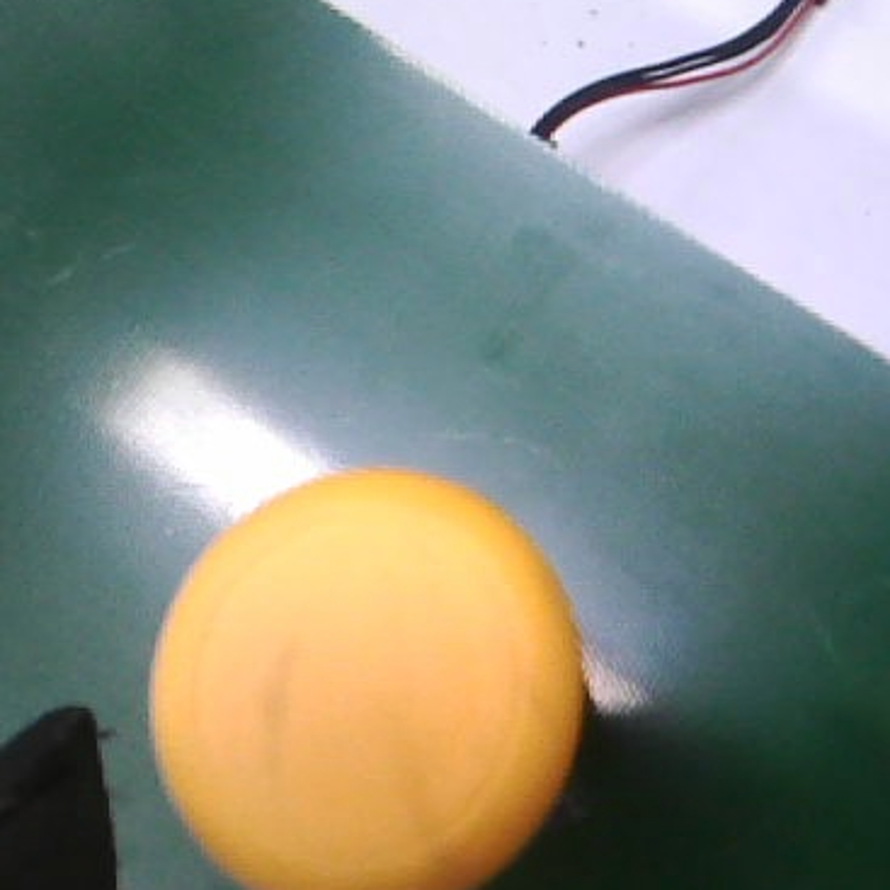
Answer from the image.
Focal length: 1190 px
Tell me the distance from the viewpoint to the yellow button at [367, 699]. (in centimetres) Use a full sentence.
Looking through the camera, the yellow button at [367, 699] is about 10.1 cm away.
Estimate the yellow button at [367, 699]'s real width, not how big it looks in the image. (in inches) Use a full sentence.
The width across the yellow button at [367, 699] works out to 1.5 in.
